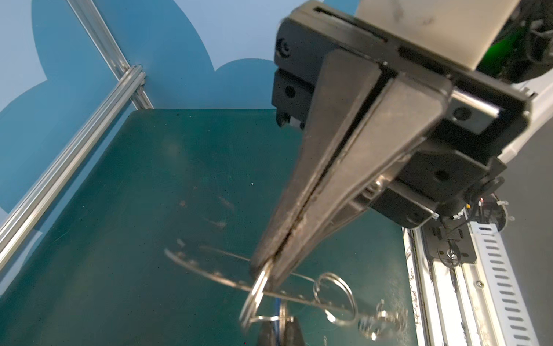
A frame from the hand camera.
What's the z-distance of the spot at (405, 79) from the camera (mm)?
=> 89
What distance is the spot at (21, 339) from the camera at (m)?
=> 0.386
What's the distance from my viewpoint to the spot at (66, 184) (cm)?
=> 52.9
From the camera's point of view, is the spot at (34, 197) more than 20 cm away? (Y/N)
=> Y
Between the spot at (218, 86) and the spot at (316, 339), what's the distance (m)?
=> 0.612
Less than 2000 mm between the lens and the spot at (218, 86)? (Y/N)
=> Y
